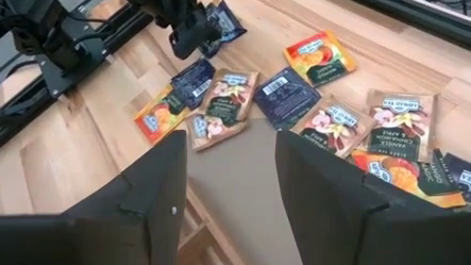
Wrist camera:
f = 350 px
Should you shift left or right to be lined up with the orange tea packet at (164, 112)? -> left
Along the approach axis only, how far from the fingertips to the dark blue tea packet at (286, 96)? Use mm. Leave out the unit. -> 288
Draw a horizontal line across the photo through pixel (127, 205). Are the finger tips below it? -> no
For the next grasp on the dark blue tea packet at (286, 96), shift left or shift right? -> right
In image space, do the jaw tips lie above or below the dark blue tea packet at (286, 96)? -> below
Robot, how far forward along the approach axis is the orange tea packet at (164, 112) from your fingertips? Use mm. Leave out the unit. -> 346
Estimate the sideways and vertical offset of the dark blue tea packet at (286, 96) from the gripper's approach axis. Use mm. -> right by 90 / down by 101
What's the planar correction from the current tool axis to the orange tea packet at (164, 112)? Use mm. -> left by 65 / down by 149
